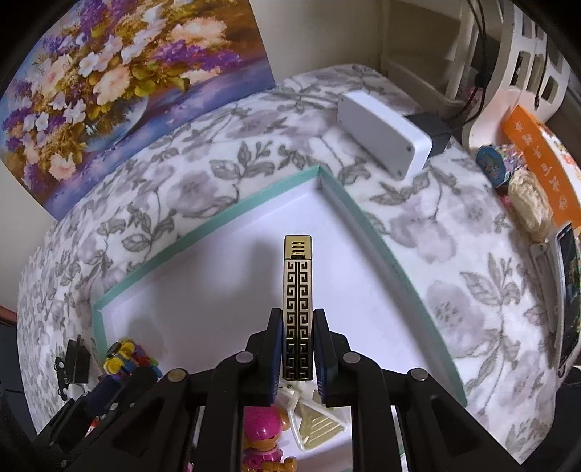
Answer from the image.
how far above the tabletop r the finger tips I'd estimate 4.0 centimeters.
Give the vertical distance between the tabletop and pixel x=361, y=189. Its height is 0.0 centimeters.
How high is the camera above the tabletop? The camera is at 17.3 centimeters.
